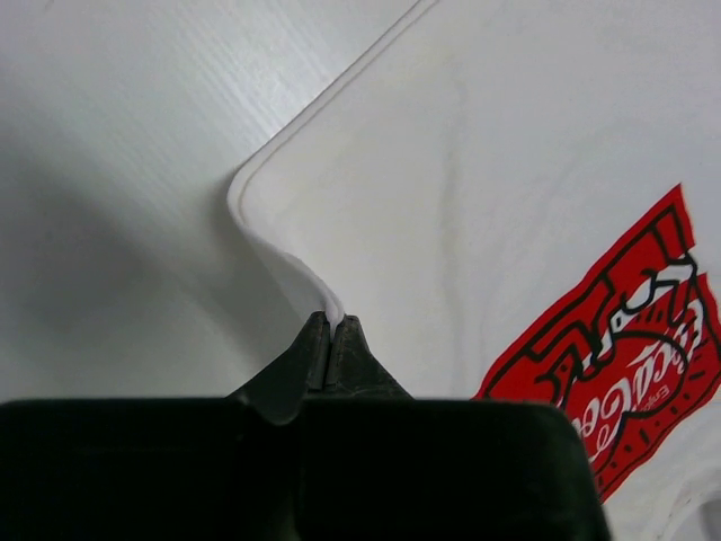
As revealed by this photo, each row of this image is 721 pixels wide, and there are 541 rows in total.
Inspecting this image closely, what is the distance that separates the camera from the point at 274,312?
25.0 cm

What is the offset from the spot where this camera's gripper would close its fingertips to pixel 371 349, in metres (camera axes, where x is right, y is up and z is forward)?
(0.018, -0.031, 0.134)

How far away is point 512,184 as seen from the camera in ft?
0.935

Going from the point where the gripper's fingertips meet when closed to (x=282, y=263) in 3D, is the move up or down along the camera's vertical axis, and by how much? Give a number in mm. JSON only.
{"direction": "up", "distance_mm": 23}

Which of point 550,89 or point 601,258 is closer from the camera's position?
point 550,89

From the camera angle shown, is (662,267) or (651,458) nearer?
(662,267)

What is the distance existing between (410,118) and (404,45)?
0.037 metres

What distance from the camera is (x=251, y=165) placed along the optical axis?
223mm

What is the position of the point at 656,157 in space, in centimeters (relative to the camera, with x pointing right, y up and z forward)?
(22.7, 8.8, 32.6)

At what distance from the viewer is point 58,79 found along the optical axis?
0.184 metres

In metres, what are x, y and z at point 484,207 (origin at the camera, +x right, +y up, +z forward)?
(0.085, 0.043, 0.283)

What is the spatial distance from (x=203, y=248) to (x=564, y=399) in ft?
1.051

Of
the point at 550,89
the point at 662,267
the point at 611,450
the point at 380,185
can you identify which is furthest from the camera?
the point at 611,450

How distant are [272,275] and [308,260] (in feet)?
0.072

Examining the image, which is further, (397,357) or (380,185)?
(397,357)

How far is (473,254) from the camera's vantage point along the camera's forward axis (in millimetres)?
291

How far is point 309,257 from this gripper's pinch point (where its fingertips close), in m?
0.105

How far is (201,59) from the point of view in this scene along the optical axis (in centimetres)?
20.1

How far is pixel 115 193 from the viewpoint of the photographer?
20.5cm

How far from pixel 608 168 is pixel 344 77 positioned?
8.15 inches

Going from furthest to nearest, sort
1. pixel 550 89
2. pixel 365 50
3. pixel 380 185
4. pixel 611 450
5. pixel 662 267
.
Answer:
pixel 611 450, pixel 662 267, pixel 550 89, pixel 380 185, pixel 365 50

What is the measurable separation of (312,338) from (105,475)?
0.280ft

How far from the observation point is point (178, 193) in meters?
0.215

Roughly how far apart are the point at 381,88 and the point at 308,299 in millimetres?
121

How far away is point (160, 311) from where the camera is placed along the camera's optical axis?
22.8cm

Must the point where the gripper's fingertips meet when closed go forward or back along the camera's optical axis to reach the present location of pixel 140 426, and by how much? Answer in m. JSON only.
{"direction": "back", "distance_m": 0.116}

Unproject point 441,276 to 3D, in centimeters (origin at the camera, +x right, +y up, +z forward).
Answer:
(5.7, -0.1, 28.6)
